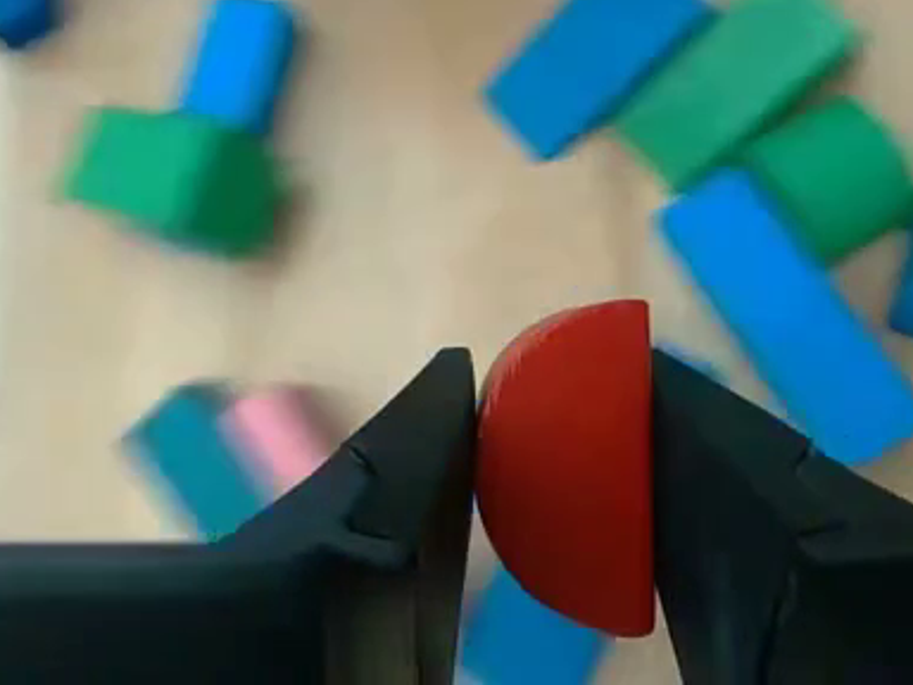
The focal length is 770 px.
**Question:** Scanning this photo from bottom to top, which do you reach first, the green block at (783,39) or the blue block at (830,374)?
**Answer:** The blue block.

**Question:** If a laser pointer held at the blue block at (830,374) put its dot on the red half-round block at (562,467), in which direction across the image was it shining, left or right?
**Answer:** Left.

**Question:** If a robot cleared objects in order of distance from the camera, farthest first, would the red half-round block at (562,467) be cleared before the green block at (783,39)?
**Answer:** No.

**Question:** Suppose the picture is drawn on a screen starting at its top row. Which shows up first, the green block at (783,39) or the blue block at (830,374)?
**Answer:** The green block.

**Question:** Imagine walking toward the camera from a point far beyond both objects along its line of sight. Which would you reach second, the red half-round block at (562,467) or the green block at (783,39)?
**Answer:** The red half-round block.

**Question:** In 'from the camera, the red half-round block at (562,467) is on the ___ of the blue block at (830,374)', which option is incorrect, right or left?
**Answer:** Right.

